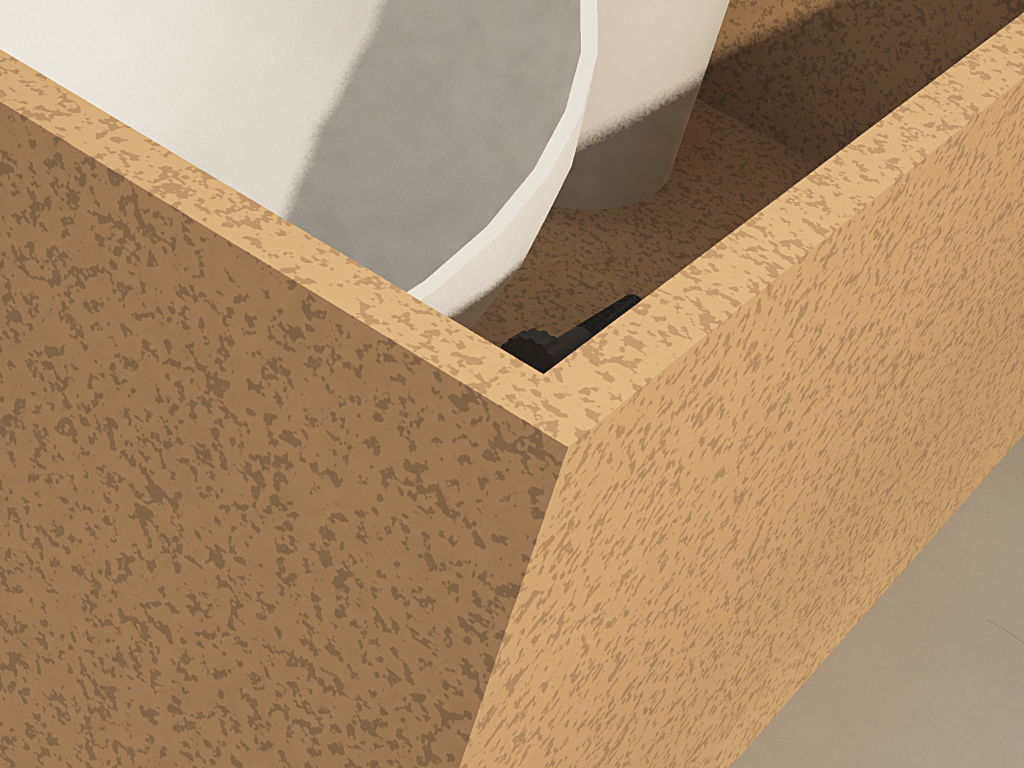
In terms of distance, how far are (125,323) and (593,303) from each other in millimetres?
309

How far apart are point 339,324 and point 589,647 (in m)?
0.07

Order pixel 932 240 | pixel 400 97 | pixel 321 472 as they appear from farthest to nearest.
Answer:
pixel 400 97 > pixel 932 240 > pixel 321 472

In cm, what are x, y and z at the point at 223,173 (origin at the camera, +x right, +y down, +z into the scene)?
(-6.1, -4.4, 48.4)

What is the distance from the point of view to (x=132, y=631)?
1.051 ft

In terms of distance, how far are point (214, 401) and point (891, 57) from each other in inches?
15.98

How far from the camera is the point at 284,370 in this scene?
284 mm

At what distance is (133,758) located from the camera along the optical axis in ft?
1.09

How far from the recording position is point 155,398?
299 millimetres

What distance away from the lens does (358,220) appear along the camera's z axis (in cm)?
46.8

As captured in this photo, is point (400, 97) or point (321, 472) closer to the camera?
point (321, 472)

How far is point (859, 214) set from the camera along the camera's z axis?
0.33 m

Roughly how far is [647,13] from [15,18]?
17.7 centimetres

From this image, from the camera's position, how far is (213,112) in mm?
493

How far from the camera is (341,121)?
483mm

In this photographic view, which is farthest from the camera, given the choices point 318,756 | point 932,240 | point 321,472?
point 932,240

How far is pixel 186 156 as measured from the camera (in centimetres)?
48.8

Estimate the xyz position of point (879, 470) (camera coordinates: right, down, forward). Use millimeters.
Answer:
(71, 17, 447)

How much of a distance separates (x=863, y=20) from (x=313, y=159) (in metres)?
0.23

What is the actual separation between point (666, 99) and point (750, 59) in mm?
73

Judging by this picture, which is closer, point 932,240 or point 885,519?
point 932,240

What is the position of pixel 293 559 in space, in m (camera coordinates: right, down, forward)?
(-0.028, 0.023, 0.297)

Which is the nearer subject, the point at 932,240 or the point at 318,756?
the point at 318,756
